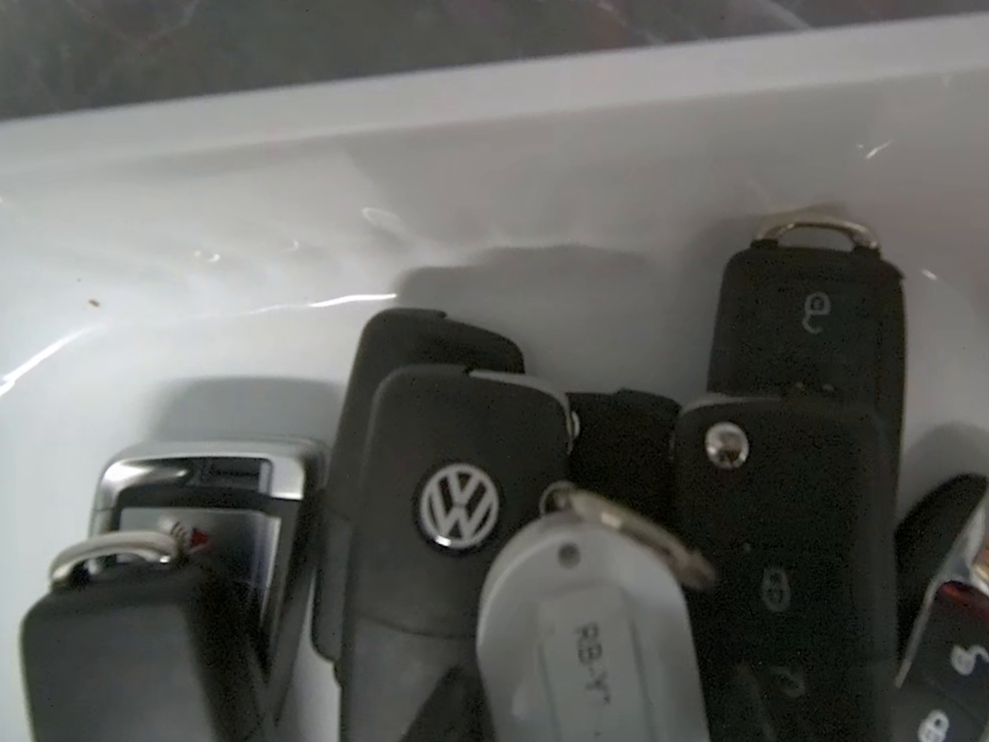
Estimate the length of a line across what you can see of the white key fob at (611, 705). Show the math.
True size ≈ 2.7 cm
Edge pixels: (490, 711), (703, 701)
Size in pixels = √((703 − 490)² + (711 − 701)²) = 213 px
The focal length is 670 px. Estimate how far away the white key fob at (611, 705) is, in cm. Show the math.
Depth = focal length × true size ÷ size in pixels = 670 × 2.7 ÷ 213 = 8.5 cm
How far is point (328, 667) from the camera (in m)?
0.129
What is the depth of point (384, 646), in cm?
10.5
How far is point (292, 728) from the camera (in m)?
0.129
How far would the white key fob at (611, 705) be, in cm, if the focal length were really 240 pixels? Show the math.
Depth = focal length × true size ÷ size in pixels = 240 × 2.7 ÷ 213 = 3.0 cm
